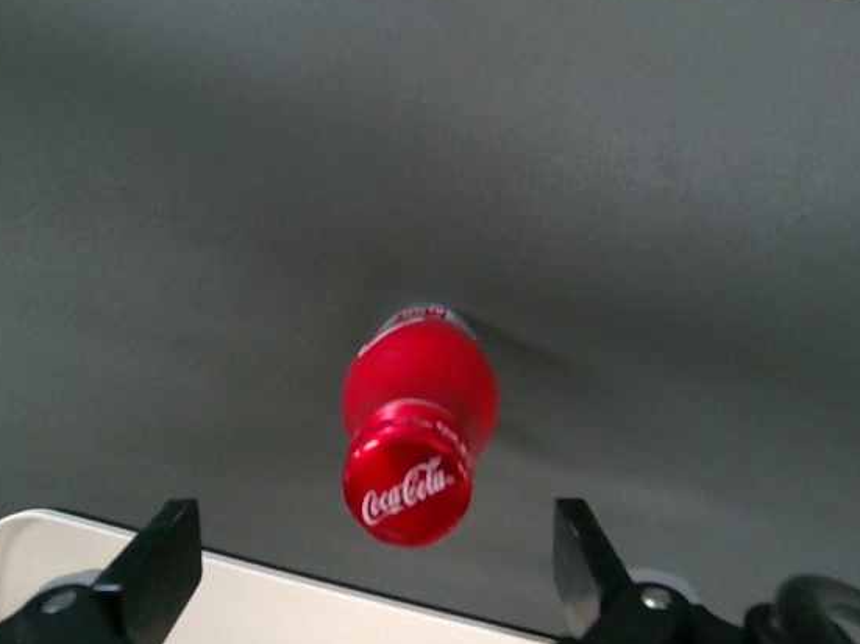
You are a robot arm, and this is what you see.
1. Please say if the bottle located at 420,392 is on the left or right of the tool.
right
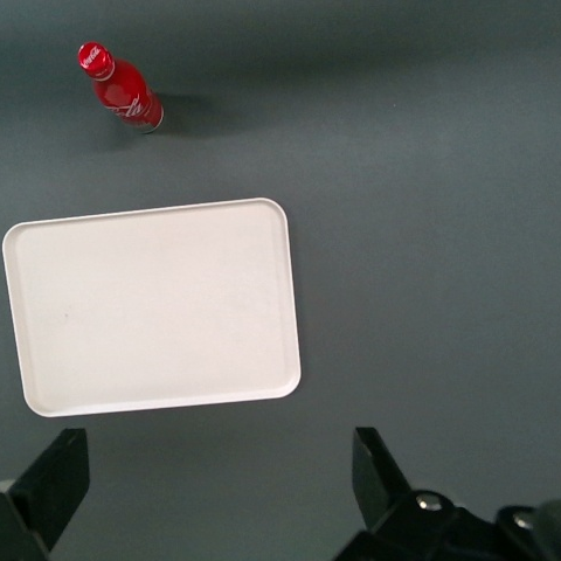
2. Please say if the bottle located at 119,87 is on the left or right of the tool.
left
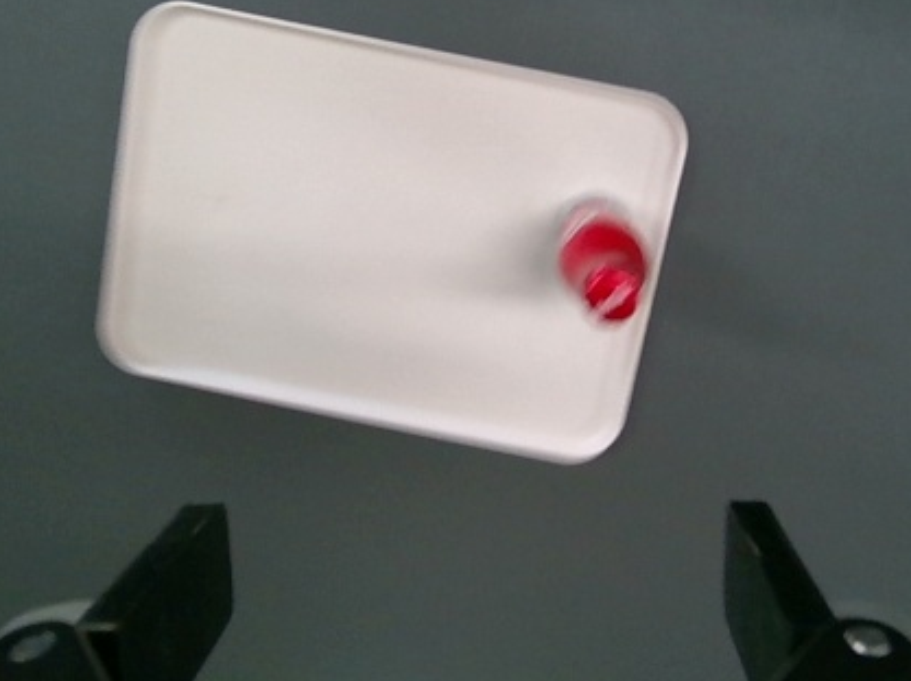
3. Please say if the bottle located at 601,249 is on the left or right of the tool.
right
